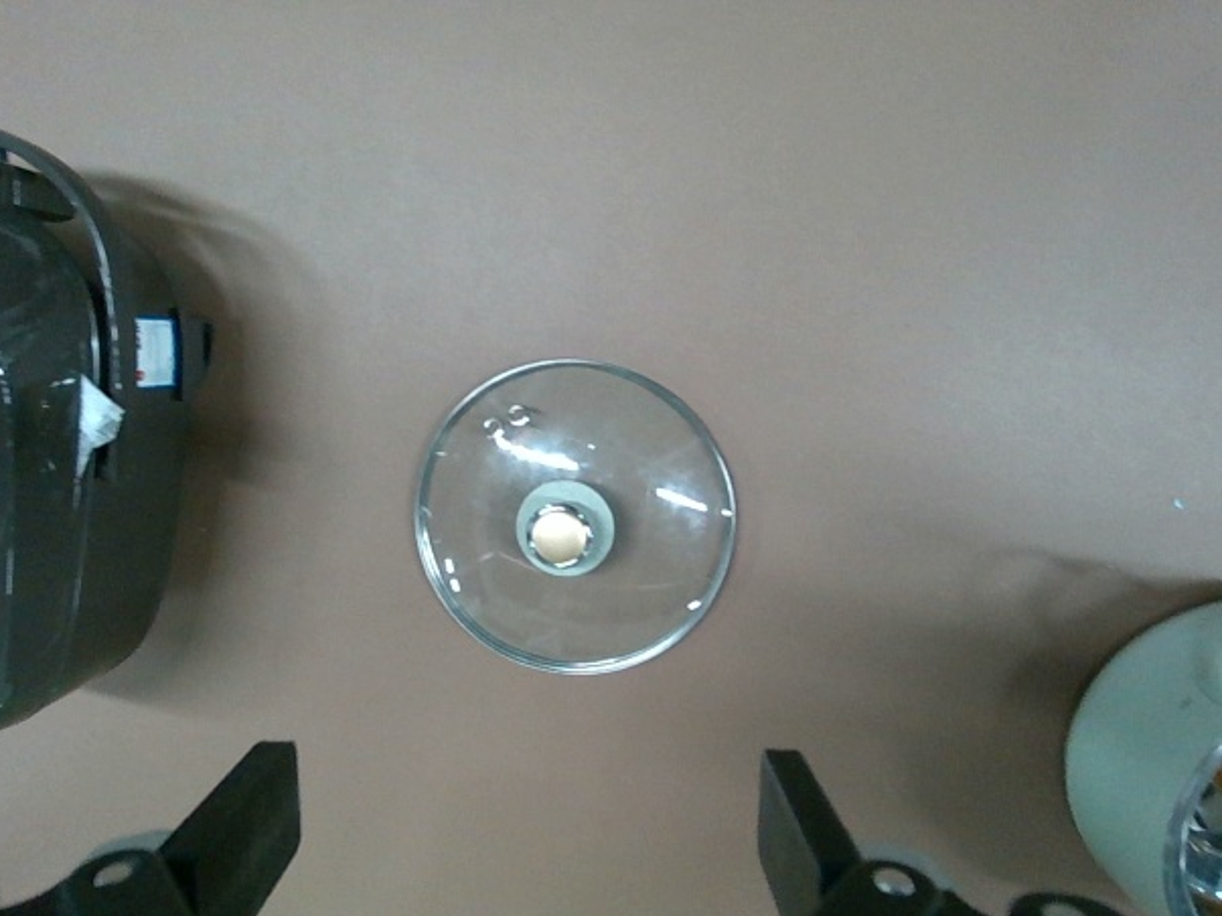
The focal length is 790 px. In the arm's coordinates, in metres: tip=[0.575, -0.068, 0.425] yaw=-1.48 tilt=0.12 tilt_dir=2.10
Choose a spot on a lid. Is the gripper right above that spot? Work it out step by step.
Lid: at (574, 519)
Where the gripper would land: (628, 498)
Offset right in the picture ≈ -0.035 m
Offset up in the picture ≈ -0.006 m
Picture right, in the arm's axes = (cos(yaw), sin(yaw)) = (cos(-1.48), sin(-1.48)) = (0.091, -0.996)
Picture up, in the arm's axes = (-sin(yaw), cos(yaw)) = (0.996, 0.091)
Move = offset right × picture right + offset up × picture up = -0.035 × (0.091, -0.996) + (-0.006) × (0.996, 0.091) = (-0.009, 0.034) m
New position = tip + move = (0.575, -0.068) + (-0.009, 0.034) = (0.566, -0.034) m
Distance to move = √((-0.009)² + 0.034²) = 0.035 m
Lined up (within 0.02 m)? 0.035 ≥ 0.02, so no
